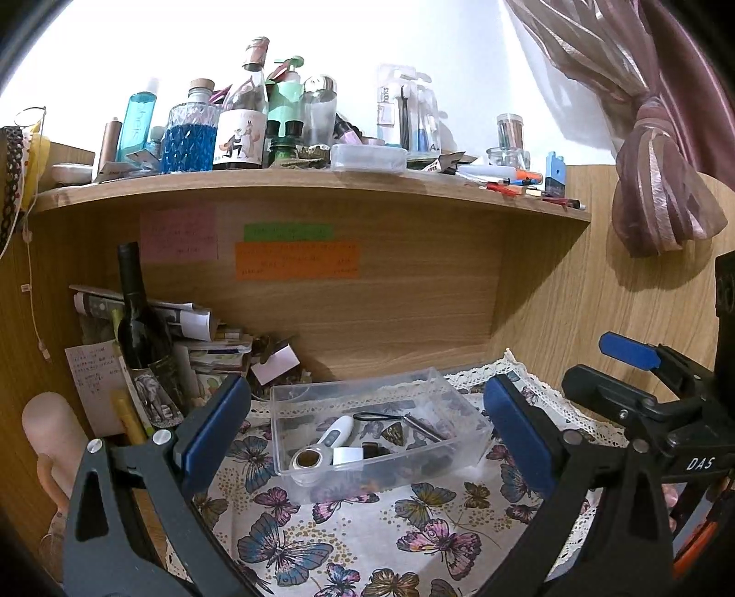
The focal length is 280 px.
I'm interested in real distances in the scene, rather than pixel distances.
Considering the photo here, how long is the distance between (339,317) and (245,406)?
0.397 m

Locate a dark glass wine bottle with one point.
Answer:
[138, 317]

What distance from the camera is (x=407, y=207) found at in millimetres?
472

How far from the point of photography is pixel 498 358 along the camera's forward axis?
0.577m

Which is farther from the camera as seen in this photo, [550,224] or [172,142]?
[550,224]

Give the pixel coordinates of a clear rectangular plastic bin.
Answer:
(464, 447)

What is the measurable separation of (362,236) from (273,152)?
0.234 metres

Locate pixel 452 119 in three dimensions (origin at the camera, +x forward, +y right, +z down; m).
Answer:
(0.465, 0.169, -0.355)

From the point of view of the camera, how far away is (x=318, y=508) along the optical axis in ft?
0.819

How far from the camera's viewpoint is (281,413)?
0.383 meters

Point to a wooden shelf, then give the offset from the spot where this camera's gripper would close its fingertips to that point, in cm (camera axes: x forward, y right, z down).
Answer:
(322, 183), offset (9.0, -3.8, -13.0)

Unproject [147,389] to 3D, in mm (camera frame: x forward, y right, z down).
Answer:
(235, -250, 104)

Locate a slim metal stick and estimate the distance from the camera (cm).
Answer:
(425, 427), 39.1 cm

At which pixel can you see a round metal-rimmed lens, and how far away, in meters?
[327, 442], 0.336 meters

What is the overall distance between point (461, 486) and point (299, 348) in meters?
0.347

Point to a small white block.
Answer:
[347, 456]

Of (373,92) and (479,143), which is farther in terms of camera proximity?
(479,143)

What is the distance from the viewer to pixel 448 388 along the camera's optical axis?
39.1cm

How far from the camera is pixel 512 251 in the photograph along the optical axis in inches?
20.74

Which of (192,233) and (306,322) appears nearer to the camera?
(192,233)

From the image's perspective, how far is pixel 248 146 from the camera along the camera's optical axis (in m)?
0.219

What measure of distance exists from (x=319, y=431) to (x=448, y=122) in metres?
0.597

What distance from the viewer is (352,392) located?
433mm
